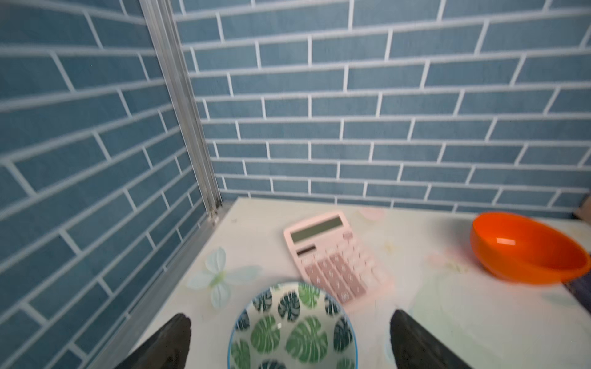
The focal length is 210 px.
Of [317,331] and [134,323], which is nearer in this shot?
[317,331]

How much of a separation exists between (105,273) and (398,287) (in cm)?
41.8

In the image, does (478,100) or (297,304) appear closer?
(297,304)

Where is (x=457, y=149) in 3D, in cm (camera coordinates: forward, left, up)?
(38.1, -31.1, 8.2)

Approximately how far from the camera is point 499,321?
0.835 ft

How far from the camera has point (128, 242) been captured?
327 millimetres

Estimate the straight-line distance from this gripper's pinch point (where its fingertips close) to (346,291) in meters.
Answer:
0.210

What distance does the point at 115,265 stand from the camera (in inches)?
12.15

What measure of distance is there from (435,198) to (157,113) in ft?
1.856

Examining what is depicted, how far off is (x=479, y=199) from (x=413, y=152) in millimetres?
168

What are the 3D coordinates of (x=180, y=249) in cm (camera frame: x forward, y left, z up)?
(43.9, 23.0, -10.3)

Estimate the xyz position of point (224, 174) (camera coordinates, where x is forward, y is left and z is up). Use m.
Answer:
(0.507, 0.158, 0.052)

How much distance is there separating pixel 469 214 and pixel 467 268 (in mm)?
151

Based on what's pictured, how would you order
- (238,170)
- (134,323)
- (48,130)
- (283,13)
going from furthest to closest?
(238,170) → (283,13) → (134,323) → (48,130)

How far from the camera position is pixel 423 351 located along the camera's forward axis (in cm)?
6.8

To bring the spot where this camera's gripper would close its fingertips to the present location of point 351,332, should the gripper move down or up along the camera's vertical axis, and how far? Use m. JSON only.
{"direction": "down", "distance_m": 0.076}

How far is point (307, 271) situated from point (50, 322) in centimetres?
30.8

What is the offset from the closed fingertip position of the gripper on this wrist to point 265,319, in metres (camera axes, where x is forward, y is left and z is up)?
(0.148, 0.027, -0.083)

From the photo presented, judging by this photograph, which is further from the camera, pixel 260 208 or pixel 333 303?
pixel 260 208

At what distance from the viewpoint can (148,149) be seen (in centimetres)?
35.8

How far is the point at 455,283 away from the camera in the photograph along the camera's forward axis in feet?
0.974

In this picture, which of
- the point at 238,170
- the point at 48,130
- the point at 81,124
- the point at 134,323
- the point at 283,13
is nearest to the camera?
the point at 48,130

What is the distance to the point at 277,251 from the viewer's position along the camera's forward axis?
36.3cm

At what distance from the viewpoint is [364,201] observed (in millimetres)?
469

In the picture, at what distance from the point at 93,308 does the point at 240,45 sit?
17.39 inches

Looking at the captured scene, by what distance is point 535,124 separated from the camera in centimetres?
33.9

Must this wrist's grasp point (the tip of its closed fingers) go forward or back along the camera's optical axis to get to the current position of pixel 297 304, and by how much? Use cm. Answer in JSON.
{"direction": "forward", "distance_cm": 15.5}
